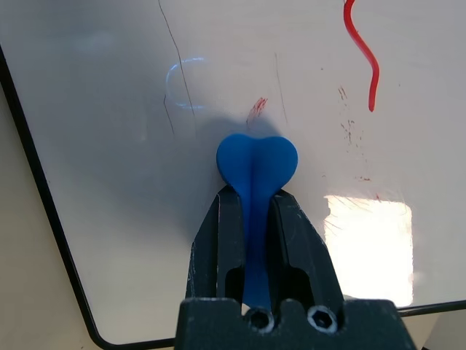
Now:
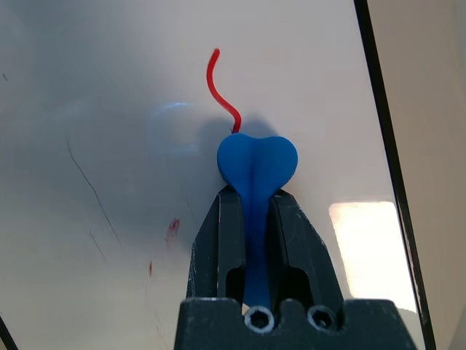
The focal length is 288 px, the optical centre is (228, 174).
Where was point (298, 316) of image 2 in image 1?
on the gripper
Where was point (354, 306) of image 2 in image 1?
on the gripper
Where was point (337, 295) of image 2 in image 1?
on the gripper
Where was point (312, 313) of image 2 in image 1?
on the gripper
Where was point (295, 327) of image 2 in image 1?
on the gripper
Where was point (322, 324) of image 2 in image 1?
on the gripper
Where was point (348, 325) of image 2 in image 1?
on the gripper
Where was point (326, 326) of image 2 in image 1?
on the gripper
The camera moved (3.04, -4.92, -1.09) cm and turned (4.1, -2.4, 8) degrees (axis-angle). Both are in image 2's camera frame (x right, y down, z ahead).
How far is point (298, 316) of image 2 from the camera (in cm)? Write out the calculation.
Same point in image 1: it moves with the camera, so can't triangulate
Estimated depth ≈ 6.0 cm
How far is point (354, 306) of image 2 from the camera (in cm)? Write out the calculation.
Same point in image 1: it moves with the camera, so can't triangulate
Estimated depth ≈ 6.2 cm
